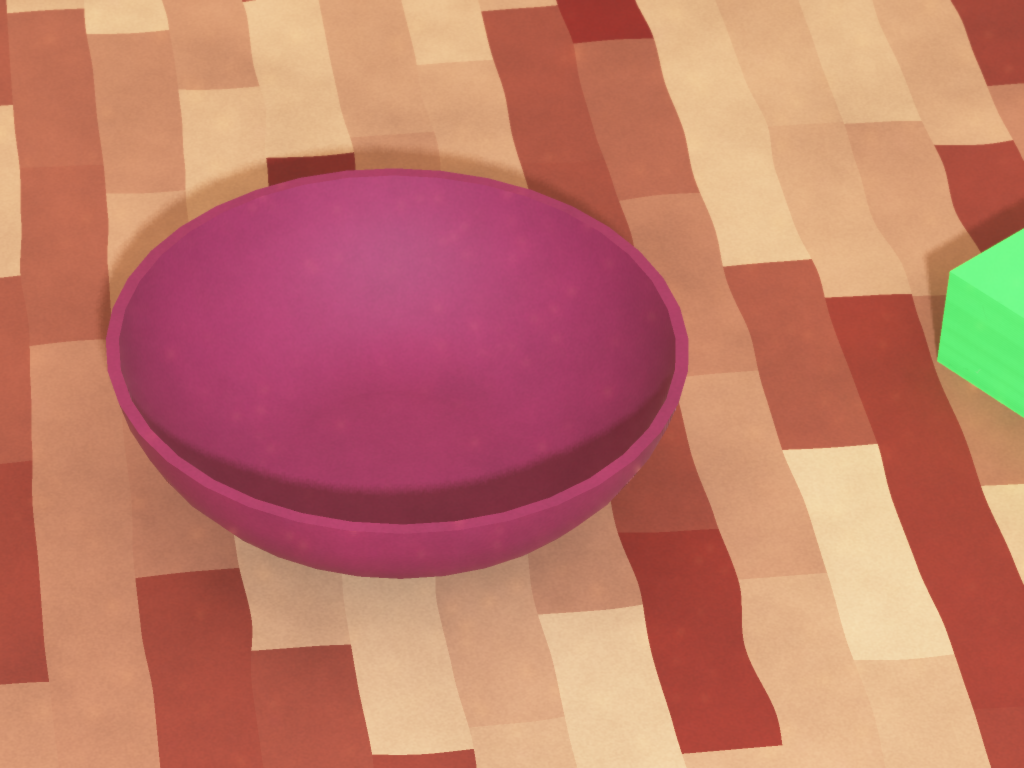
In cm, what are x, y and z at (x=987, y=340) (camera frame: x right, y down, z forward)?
(11.6, -1.1, 84.6)

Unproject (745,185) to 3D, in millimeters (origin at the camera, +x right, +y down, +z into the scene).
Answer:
(62, -53, 919)

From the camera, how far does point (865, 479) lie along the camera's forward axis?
82.8 cm

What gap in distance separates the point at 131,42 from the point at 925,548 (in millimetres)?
286

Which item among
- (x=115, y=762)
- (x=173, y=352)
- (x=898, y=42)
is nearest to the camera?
(x=115, y=762)

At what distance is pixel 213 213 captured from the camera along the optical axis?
0.833m

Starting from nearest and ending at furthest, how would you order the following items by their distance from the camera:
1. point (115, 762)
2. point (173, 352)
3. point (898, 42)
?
point (115, 762) → point (173, 352) → point (898, 42)

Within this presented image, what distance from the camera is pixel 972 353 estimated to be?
0.852m

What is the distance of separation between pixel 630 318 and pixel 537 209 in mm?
38

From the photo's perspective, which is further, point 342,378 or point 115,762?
point 342,378

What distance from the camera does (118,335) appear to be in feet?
2.610

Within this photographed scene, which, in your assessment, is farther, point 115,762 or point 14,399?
point 14,399

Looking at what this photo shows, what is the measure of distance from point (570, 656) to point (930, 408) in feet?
0.418

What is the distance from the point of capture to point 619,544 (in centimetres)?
80.7

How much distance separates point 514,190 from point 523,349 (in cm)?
3.9

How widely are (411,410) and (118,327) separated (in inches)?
3.12

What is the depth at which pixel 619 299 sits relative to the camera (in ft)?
2.721

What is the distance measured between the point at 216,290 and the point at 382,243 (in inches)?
1.75

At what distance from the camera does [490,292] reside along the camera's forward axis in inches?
33.46

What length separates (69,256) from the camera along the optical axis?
0.886 m

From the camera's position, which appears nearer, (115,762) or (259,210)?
(115,762)

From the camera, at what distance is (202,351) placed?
82.9 centimetres

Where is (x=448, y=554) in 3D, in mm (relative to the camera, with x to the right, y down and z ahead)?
(-14, 37, 755)
